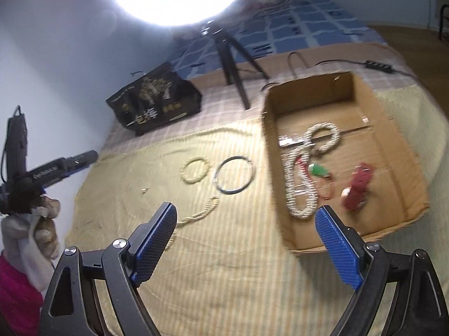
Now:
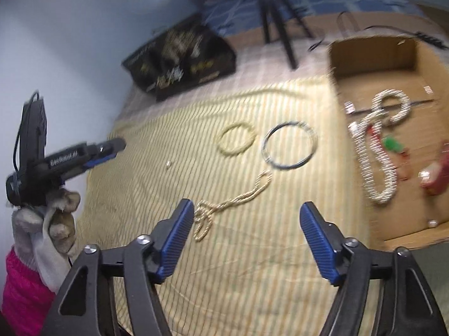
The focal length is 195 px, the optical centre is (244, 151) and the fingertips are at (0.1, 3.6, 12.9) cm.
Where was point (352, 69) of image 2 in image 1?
[293, 106]
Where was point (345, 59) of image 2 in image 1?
[285, 99]
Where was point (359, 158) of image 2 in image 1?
[286, 183]
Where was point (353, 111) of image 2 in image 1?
[286, 145]
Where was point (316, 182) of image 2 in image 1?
[252, 203]
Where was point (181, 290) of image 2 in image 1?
[152, 290]
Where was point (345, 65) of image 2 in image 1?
[286, 104]
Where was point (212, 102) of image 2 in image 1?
[179, 139]
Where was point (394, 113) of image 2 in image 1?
[325, 142]
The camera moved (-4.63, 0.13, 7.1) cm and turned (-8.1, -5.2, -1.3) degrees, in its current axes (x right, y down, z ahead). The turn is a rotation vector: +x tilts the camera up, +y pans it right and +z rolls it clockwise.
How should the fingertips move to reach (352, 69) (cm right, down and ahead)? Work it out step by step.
In image 1: (293, 106)
Lens distortion: too large to triangulate
Estimated depth ≈ 24.3 cm
Right of the camera ≈ 16.5 cm
Down from the camera ≈ -12.5 cm
From the fingertips = (right, down, depth) - fingertips = (16.5, -12.5, 24.3) - (0.1, 3.6, 12.9) = (16.4, -16.1, 11.4) cm
Between the fingers? no
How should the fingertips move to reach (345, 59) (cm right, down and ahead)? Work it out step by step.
In image 1: (285, 99)
Lens distortion: too large to triangulate
Estimated depth ≈ 23.3 cm
Right of the camera ≈ 14.8 cm
Down from the camera ≈ -13.5 cm
From the fingertips = (right, down, depth) - fingertips = (14.8, -13.5, 23.3) - (0.1, 3.6, 12.9) = (14.7, -17.1, 10.4) cm
Between the fingers? no
